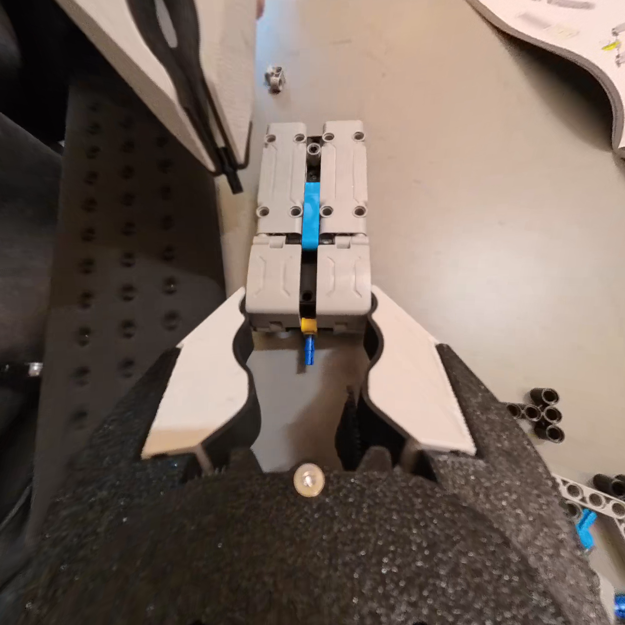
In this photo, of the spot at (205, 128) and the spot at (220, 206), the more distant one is the spot at (220, 206).
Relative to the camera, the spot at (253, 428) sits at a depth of 2.9 in.
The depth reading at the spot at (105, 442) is 2.4 in.
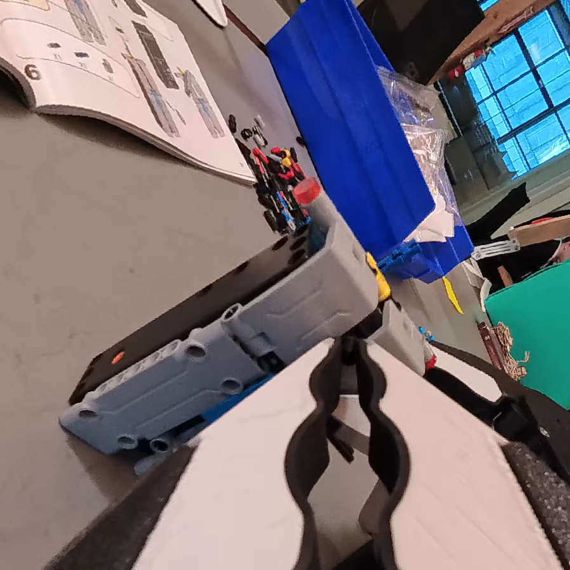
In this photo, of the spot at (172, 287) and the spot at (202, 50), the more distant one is the spot at (202, 50).
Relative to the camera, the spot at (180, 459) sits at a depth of 3.5 in.
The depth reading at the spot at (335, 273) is 5.7 in.
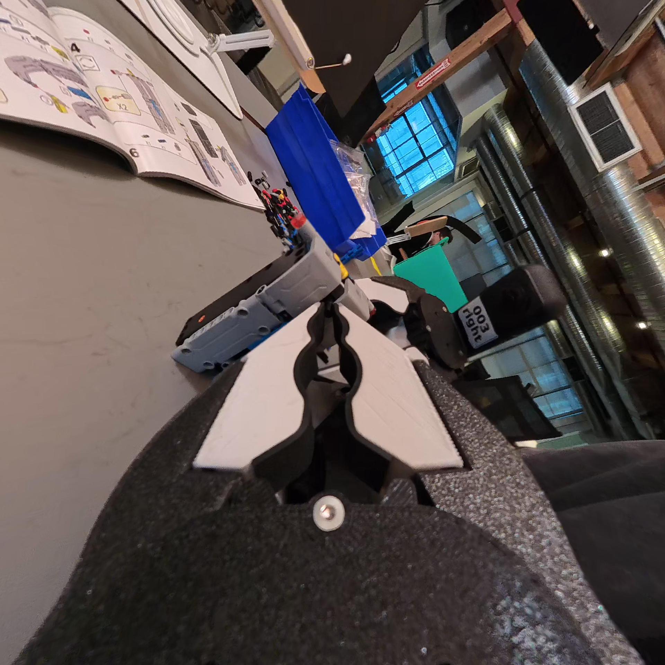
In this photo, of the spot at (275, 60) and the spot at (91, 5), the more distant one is the spot at (275, 60).
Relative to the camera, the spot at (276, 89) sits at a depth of 160.1 in.
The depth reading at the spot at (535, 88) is 116.8 in.
